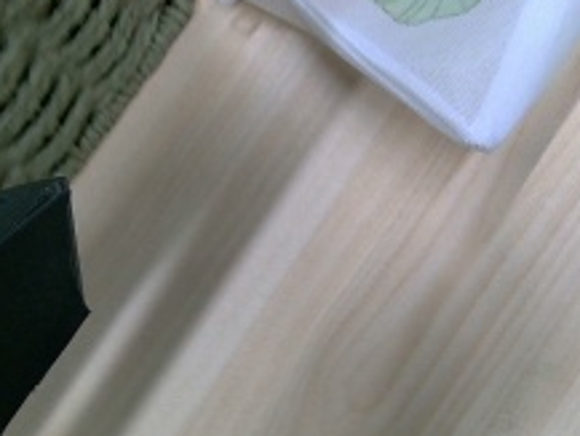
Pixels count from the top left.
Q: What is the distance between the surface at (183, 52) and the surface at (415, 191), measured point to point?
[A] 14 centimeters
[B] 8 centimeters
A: B
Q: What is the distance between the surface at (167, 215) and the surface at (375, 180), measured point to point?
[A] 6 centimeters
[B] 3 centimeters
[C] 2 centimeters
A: A
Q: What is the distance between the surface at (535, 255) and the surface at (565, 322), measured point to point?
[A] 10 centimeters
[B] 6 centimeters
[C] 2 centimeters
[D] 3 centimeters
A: C
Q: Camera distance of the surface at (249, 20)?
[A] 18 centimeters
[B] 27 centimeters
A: A
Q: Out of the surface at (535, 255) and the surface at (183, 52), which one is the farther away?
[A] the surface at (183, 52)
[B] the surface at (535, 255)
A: A
